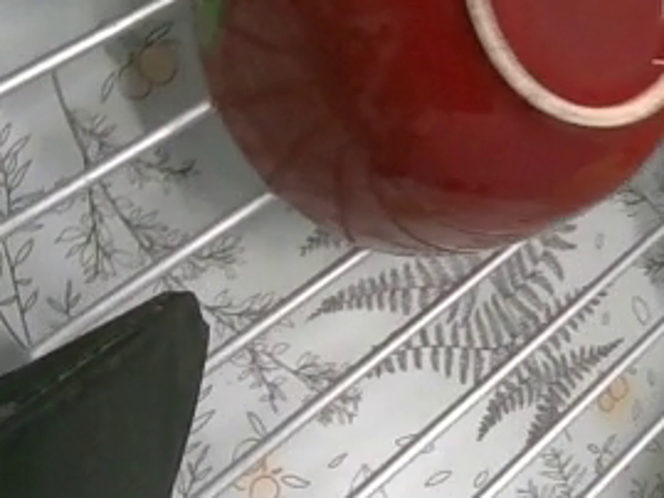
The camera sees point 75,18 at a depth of 24.3cm.
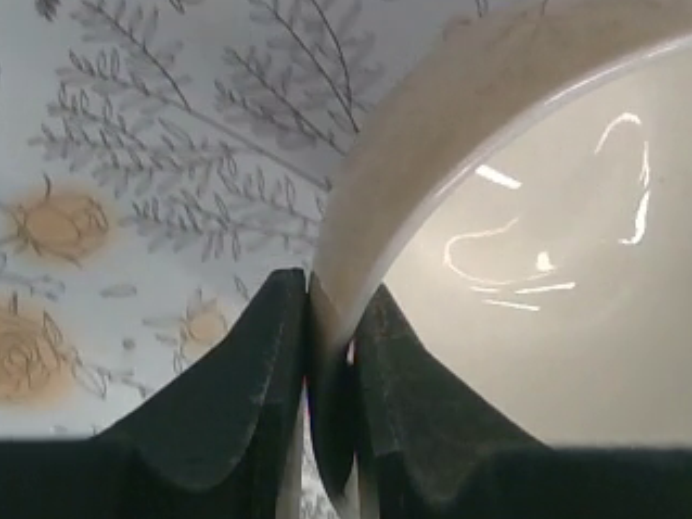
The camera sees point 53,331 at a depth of 21.7cm.
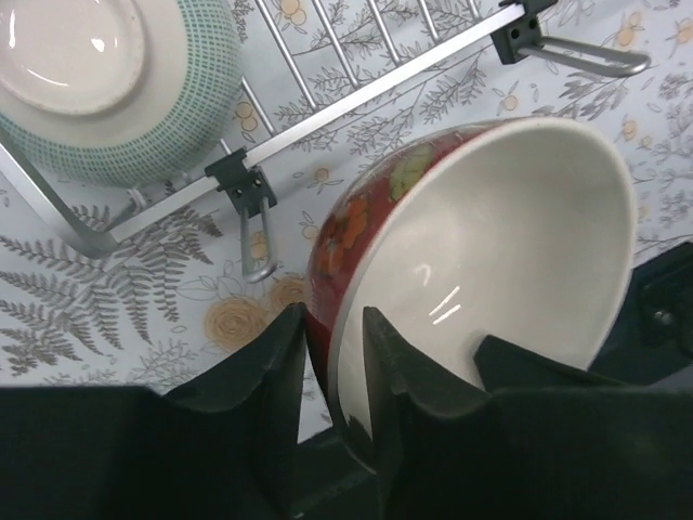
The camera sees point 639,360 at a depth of 38.0cm.
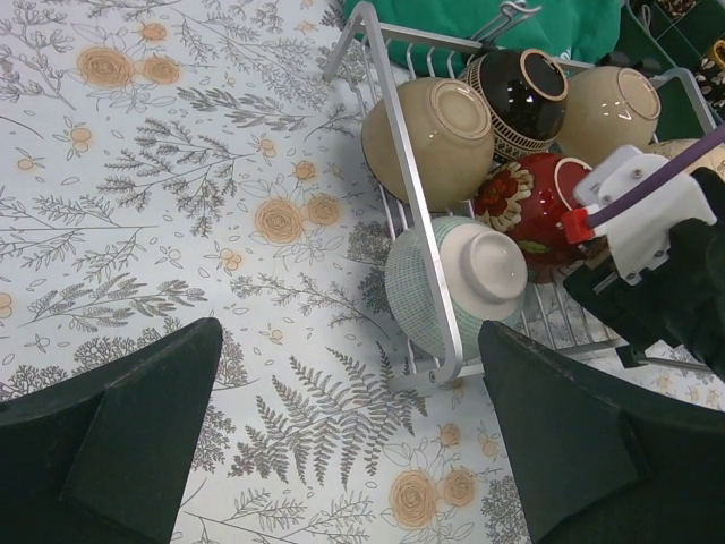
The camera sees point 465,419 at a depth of 36.6cm.
